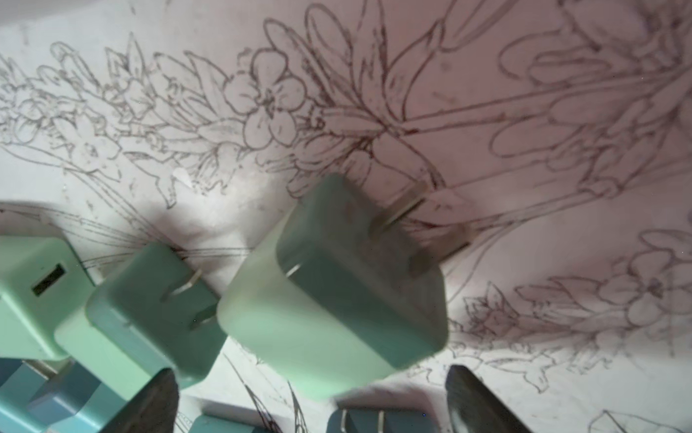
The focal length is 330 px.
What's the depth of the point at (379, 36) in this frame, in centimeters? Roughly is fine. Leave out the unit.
7
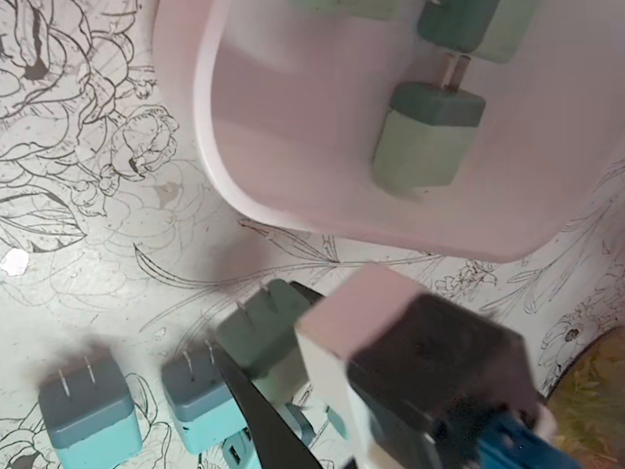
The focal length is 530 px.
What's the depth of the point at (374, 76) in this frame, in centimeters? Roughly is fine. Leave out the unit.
28
